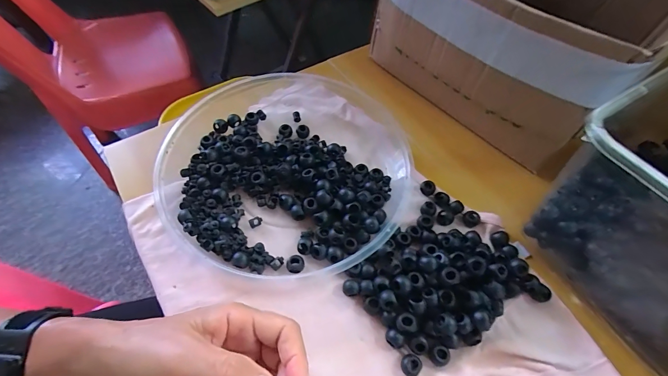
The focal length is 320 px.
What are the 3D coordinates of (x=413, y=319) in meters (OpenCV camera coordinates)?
(0.061, 0.100, 0.243)

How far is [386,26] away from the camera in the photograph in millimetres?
396

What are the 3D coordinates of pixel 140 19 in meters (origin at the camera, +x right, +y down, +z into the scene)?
(-0.465, -0.405, 0.766)

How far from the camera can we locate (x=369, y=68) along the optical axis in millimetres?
440

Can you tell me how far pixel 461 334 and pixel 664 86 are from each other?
0.41 m

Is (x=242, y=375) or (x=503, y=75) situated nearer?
(x=242, y=375)

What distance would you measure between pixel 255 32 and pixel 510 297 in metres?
1.02

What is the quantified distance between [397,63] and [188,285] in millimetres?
345

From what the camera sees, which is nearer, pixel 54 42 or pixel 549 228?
pixel 549 228

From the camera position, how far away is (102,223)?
850 mm

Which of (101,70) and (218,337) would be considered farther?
(101,70)

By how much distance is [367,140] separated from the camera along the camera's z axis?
0.36 metres

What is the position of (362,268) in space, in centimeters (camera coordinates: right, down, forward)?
(2.5, 7.0, 27.6)

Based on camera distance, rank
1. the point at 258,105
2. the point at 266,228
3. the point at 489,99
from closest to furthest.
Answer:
the point at 266,228
the point at 489,99
the point at 258,105

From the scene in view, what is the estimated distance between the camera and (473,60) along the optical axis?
0.32 meters

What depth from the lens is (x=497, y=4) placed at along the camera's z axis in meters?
0.28

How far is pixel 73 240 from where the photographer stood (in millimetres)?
810

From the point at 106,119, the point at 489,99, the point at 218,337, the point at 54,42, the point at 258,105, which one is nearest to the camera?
the point at 218,337

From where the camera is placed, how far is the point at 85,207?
879 mm

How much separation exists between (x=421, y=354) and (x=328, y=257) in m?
0.10

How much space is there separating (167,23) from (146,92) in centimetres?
21.6

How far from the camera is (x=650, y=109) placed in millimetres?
404

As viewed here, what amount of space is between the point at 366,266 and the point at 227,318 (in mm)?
119
